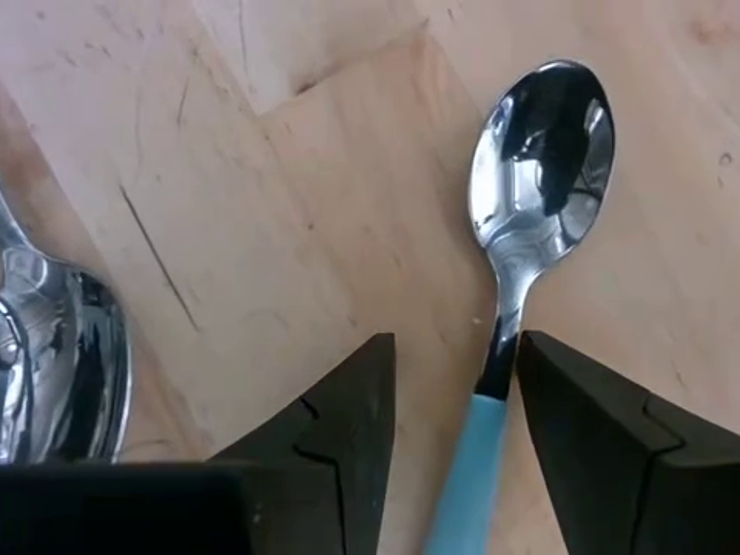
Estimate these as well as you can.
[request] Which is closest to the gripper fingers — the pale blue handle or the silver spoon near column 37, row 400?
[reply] The pale blue handle.
